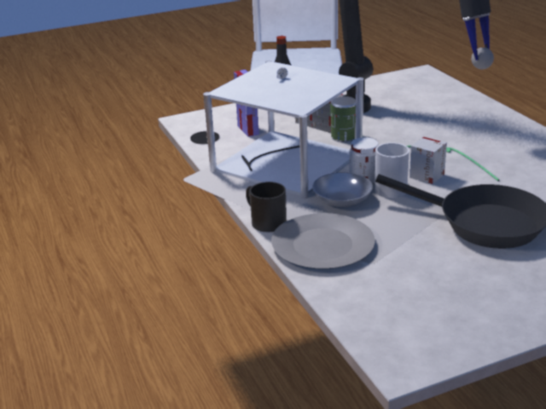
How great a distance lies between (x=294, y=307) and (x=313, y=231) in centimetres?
114.8

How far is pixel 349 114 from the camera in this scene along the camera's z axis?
2.20m

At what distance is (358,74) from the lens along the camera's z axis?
92.25 inches

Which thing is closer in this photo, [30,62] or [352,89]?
[352,89]

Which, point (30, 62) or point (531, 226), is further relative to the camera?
point (30, 62)

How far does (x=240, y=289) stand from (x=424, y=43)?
3.05 metres

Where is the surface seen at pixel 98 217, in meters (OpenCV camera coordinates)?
(-0.778, 0.059, 3.555)

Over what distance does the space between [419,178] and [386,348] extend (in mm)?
672

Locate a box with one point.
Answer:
(427, 160)

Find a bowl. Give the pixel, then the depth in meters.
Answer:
(342, 188), 1.989 meters

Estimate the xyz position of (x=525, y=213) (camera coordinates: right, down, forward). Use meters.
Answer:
(0.587, 0.021, 1.857)

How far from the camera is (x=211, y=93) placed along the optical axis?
201.4 cm

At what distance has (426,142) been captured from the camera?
2.01 meters

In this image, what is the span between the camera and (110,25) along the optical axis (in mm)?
6140

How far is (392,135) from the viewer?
2267 mm

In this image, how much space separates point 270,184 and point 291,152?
335mm

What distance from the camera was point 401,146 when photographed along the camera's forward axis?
1.96 metres

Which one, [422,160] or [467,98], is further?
[467,98]

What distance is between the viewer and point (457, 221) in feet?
6.04
